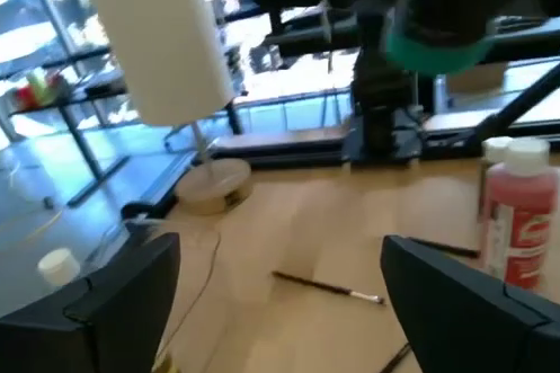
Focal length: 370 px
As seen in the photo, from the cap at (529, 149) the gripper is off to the left.
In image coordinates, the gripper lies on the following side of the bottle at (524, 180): left.
